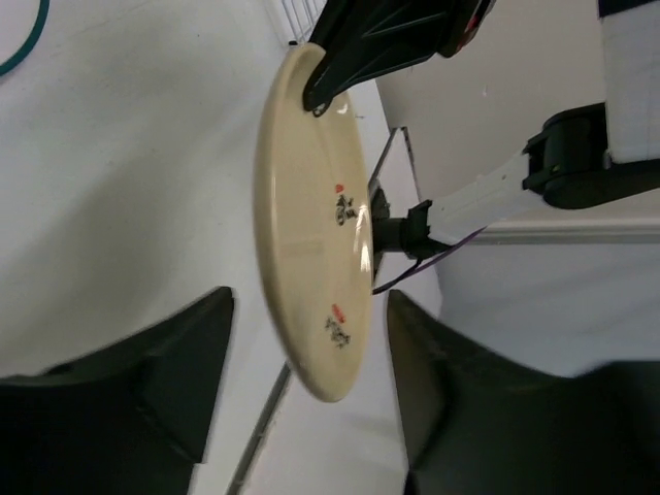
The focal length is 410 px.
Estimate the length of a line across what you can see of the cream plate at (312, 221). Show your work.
Physical span ≈ 13.7 cm
Edge pixels: (296, 48), (328, 400)
Span in pixels = √((328 - 296)² + (400 - 48)²) = 353 px
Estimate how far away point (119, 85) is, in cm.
30.3
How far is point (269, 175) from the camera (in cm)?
11.9
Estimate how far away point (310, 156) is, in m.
0.20
